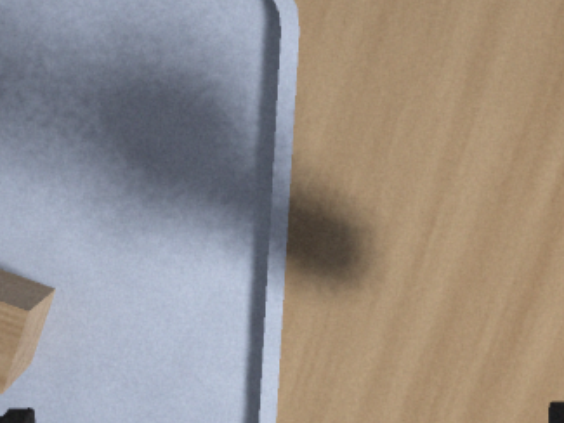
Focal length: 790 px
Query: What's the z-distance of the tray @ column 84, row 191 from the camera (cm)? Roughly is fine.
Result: approx. 21 cm
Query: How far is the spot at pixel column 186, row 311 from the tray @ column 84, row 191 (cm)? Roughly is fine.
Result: approx. 4 cm
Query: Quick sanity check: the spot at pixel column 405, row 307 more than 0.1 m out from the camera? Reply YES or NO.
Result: YES
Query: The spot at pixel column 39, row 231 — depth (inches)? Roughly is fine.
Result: approx. 8 in
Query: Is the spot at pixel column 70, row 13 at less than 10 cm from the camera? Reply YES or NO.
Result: NO
